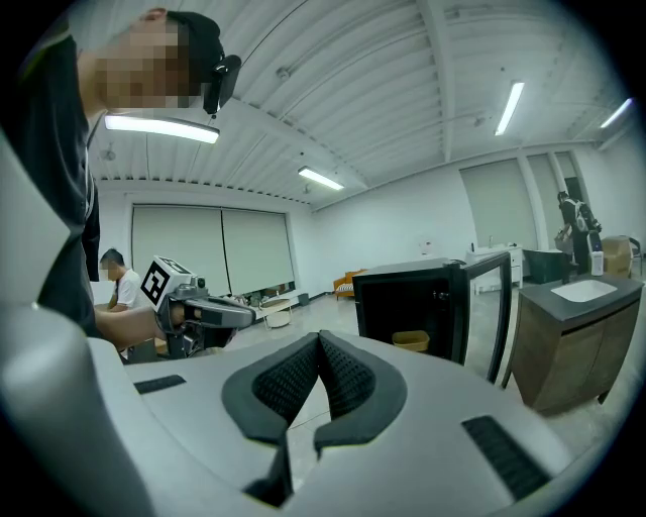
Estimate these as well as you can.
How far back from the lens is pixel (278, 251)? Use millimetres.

Roughly 3873 millimetres from the viewpoint.

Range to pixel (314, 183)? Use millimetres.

Around 3391 millimetres.

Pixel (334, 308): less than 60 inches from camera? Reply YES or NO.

NO

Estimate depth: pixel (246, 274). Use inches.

Around 125.7 inches.

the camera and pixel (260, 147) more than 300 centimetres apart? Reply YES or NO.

NO

